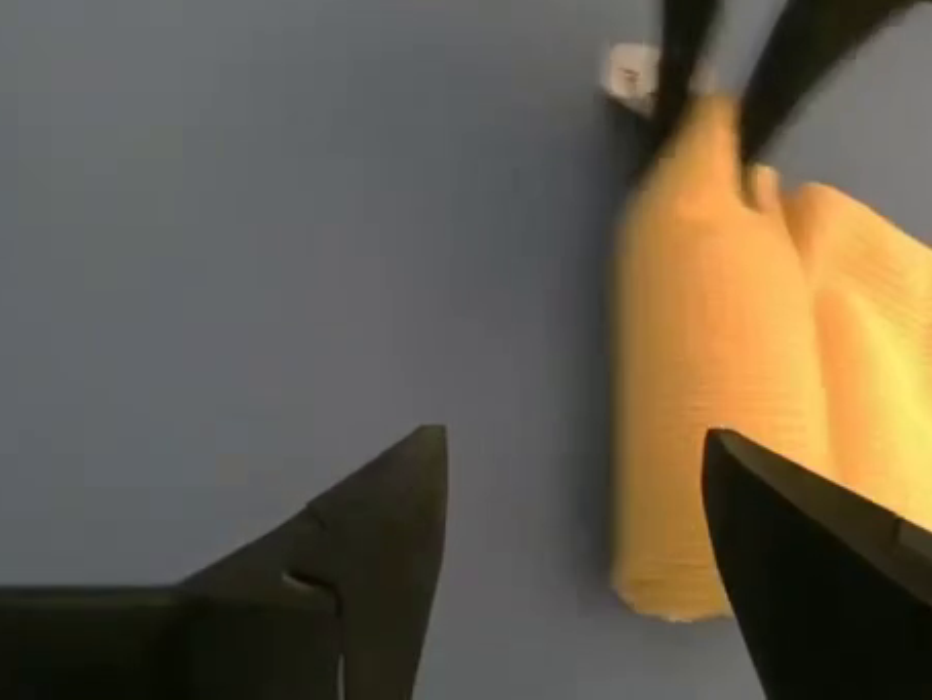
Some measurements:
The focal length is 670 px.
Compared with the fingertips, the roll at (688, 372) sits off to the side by 3.2 centimeters to the right.
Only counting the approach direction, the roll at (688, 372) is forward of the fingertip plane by 5.1 centimeters.
